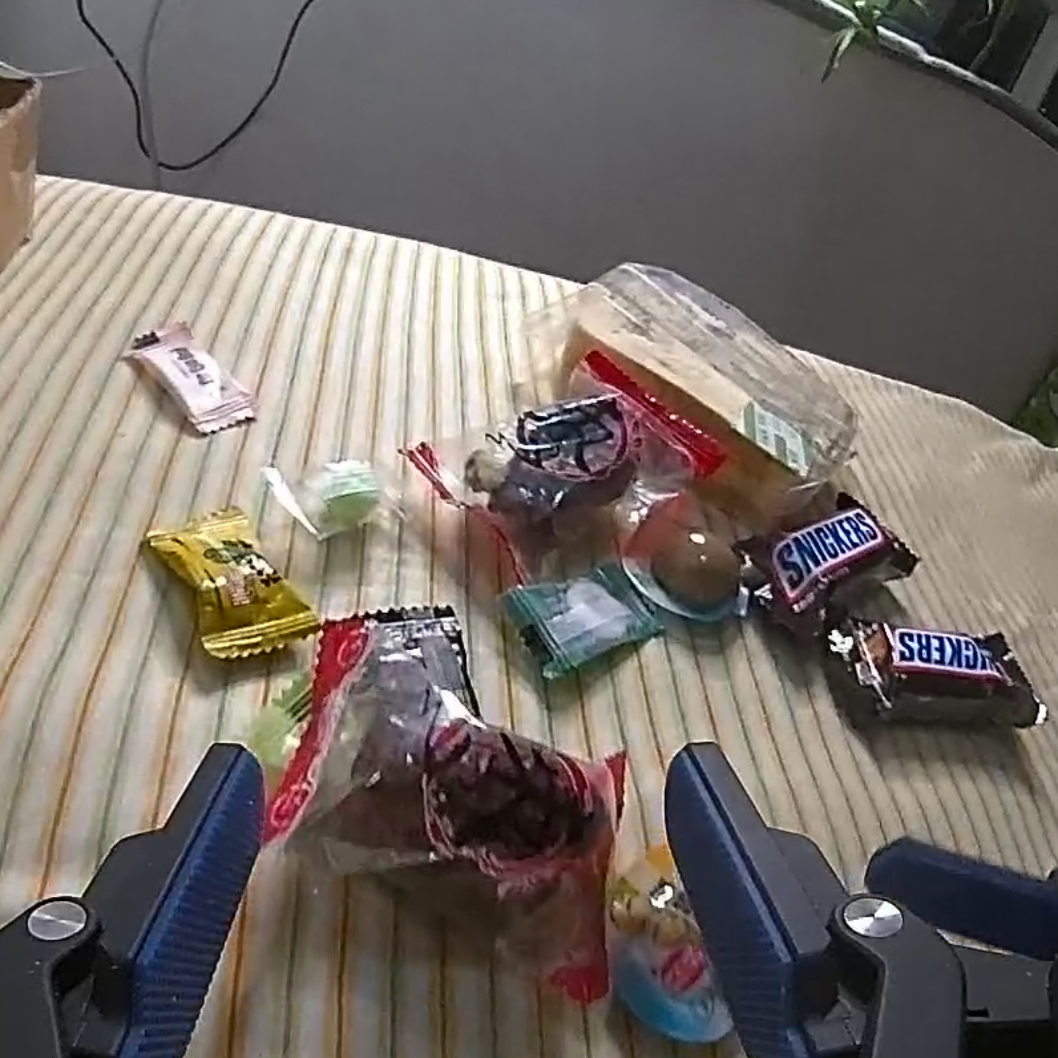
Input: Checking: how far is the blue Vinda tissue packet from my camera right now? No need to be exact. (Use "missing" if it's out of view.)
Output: missing
Input: Can you see the yellow candy? Yes or no?
Output: yes
Input: At which pixel can you see a green sweet, and how far away, in mm? (Use "missing" if it's out of view.)
Output: (342, 493), 213 millimeters
Input: Find the pink wrapper. Give the pixel, then the depth in mm. (Use "missing" if it's out of view.)
Output: (190, 375), 235 millimeters
